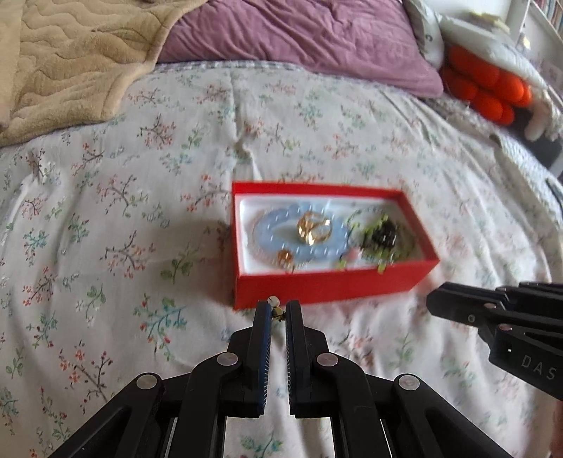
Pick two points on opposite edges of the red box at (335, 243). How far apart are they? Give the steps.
True span ≈ 10.7 cm
Edges: (334, 185), (337, 300)
Span in the image = sqrt((337 - 334)^2 + (300 - 185)^2) = 115 px
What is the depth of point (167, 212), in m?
0.24
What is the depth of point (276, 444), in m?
0.14
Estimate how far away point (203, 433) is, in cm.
4.7
